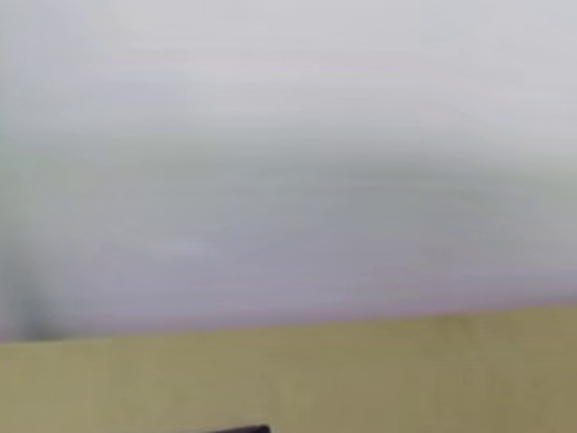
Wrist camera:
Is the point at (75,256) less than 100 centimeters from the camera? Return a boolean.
True
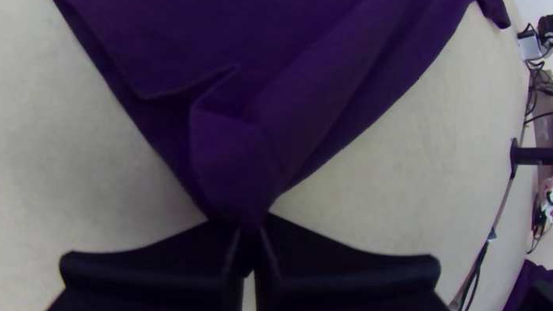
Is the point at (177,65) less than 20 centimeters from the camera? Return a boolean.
True
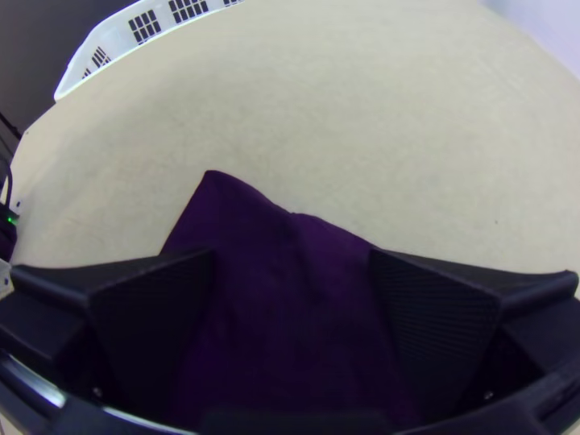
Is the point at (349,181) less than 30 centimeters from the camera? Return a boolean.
True
